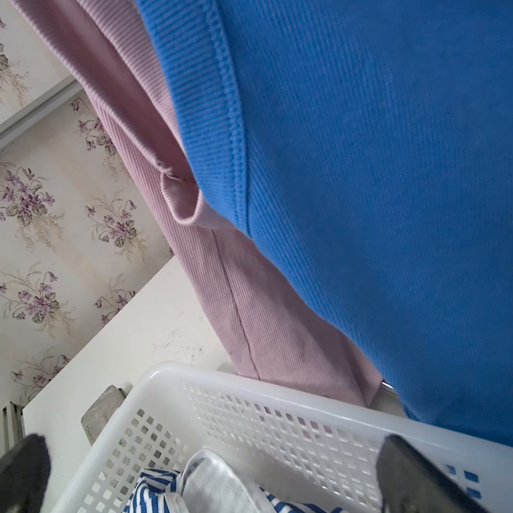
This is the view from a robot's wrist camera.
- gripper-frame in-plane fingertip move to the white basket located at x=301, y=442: Right by 75 mm, down by 153 mm
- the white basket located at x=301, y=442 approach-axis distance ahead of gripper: 119 mm
